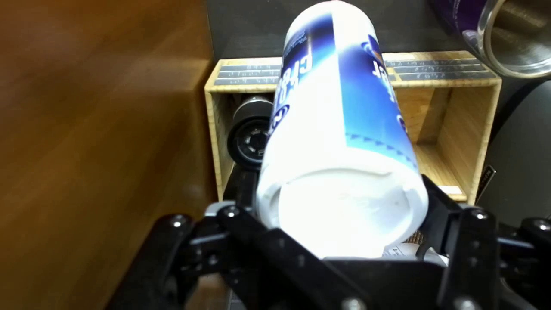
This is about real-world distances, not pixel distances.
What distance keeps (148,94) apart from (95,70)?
0.198 ft

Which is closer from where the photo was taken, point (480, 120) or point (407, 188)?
point (407, 188)

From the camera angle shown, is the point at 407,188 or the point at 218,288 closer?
the point at 407,188

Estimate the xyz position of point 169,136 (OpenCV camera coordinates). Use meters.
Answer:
(-0.087, -0.016, 0.259)

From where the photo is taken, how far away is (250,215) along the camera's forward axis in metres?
0.118

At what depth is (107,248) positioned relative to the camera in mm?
173

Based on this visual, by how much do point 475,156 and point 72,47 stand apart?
371 mm

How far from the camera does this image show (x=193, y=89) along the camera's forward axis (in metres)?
0.325

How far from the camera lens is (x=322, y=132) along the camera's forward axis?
0.134 meters

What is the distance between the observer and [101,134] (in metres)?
0.166

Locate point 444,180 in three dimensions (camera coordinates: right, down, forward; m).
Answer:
(0.207, 0.030, 0.389)

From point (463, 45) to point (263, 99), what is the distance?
0.250 meters

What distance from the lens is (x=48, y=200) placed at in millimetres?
131

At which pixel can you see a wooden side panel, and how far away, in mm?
(108, 108), 172 mm

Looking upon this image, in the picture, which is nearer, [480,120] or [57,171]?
[57,171]

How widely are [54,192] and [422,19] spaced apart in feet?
1.263

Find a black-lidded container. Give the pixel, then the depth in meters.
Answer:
[252, 140], 0.297 meters

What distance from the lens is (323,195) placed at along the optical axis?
13.5cm

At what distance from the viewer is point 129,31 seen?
194 mm
